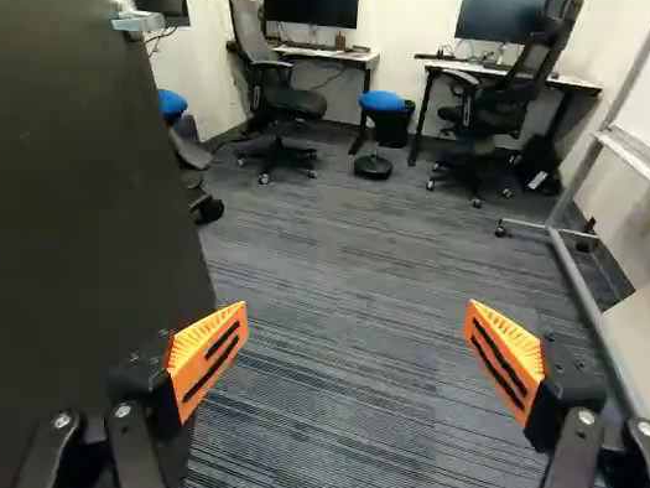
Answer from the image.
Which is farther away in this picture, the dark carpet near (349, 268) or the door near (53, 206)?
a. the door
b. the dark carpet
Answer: b.
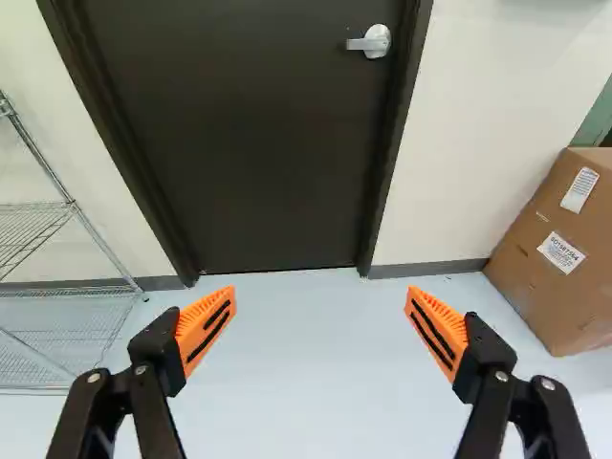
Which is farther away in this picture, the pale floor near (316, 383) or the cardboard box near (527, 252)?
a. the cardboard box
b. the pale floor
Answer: a.
